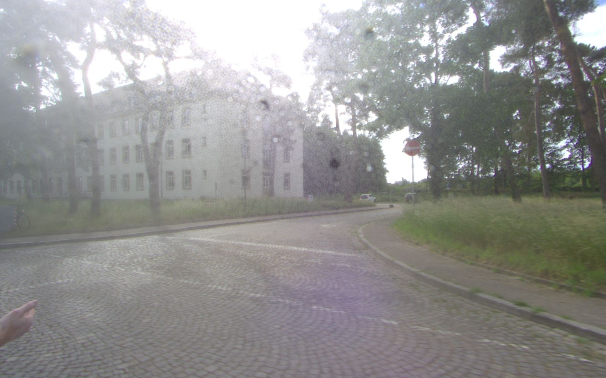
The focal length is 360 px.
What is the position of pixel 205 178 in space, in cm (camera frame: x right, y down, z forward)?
(-1083, -108, 3999)

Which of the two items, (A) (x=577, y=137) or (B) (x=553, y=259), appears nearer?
(B) (x=553, y=259)

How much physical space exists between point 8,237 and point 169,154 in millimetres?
31993

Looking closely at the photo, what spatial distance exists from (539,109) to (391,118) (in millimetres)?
31434

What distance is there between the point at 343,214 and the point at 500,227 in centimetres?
1863

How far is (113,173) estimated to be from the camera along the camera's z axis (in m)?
49.5

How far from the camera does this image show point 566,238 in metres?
6.22

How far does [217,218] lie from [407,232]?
38.8ft

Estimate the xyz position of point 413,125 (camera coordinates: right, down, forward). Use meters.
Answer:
(5.44, -3.02, 17.81)

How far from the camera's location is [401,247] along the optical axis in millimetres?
9738

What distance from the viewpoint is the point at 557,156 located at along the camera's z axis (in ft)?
257

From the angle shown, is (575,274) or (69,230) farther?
(69,230)

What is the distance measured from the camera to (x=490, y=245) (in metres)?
7.74

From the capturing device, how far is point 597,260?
221 inches

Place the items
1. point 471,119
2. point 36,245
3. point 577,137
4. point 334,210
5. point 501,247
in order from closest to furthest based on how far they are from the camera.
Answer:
1. point 501,247
2. point 36,245
3. point 471,119
4. point 334,210
5. point 577,137

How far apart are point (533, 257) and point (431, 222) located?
12.3 ft

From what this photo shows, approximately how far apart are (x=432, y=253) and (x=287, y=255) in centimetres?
359

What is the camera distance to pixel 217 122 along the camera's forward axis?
1537 inches

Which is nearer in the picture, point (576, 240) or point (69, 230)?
point (576, 240)

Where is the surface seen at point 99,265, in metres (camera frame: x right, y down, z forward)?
(-4.39, 1.58, 7.77)

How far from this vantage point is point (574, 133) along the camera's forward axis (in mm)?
79165

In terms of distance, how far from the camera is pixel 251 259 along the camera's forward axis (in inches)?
337

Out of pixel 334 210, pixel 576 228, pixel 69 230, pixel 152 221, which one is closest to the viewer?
pixel 576 228
